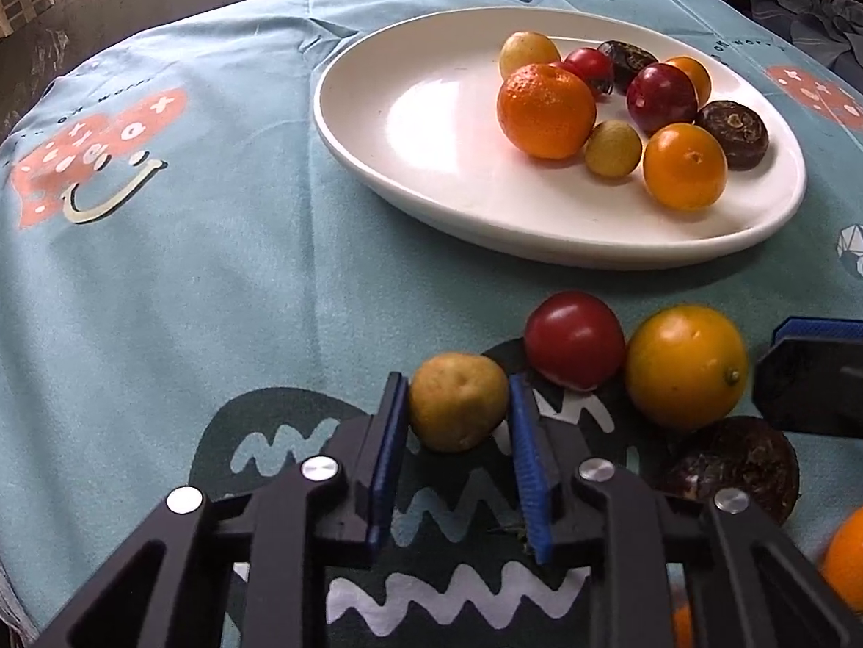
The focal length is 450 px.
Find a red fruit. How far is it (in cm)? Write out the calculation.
Location: (574, 340)
Opposite edges: (542, 375), (609, 308)
Size in the image = √((609 - 542)² + (375 - 308)²) = 95 px
True size ≈ 2.7 cm
Depth = focal length × true size / size in the image = 450 × 2.7 / 95 = 12.8 cm
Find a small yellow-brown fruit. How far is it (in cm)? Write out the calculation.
Location: (458, 402)
Opposite edges: (409, 402), (508, 402)
Size in the image = 508 - 409 = 99 px
True size ≈ 2.5 cm
Depth = focal length × true size / size in the image = 450 × 2.5 / 99 = 11.4 cm
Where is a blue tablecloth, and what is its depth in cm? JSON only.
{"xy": [199, 274], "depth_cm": 16.3}
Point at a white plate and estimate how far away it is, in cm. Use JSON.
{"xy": [427, 156], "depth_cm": 20.5}
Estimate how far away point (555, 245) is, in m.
0.131
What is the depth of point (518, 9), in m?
0.290
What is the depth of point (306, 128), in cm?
23.1
